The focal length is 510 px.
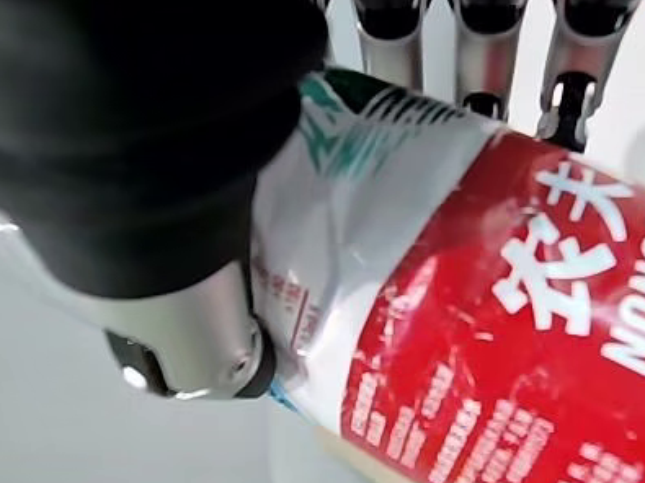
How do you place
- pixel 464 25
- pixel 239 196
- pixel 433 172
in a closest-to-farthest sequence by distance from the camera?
pixel 239 196 → pixel 433 172 → pixel 464 25

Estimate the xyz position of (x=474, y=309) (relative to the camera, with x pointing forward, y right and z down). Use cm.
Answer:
(8.0, 2.4, 1.1)

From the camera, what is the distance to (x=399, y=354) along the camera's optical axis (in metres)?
0.09

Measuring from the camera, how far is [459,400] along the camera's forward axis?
0.270 ft

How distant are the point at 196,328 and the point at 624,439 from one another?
2.65 inches

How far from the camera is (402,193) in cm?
8.9

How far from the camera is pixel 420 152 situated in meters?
0.09

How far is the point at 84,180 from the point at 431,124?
0.06m

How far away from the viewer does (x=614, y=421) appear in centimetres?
7.5

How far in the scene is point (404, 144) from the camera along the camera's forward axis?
0.307ft

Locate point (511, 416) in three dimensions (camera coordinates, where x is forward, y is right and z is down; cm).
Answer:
(8.0, 3.0, 2.8)

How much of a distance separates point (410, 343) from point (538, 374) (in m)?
0.02

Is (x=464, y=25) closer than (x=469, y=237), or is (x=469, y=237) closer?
(x=469, y=237)

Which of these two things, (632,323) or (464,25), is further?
(464,25)

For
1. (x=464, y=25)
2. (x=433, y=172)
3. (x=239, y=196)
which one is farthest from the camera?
(x=464, y=25)

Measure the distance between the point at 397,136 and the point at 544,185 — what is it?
2.8cm

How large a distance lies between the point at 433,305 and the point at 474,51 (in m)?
0.08

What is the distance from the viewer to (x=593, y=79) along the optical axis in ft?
0.40

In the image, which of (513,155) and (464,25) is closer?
(513,155)

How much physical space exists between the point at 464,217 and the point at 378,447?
4.7 cm

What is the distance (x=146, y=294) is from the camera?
0.234 feet

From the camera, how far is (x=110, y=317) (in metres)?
0.08

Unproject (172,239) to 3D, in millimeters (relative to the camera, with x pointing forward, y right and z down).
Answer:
(64, -18, 0)
